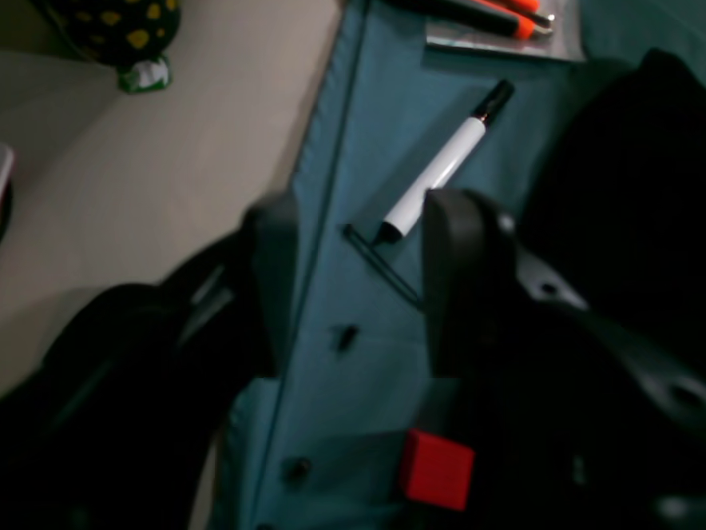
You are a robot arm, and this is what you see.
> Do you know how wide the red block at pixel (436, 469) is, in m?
0.04m
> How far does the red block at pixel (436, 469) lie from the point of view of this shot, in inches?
9in
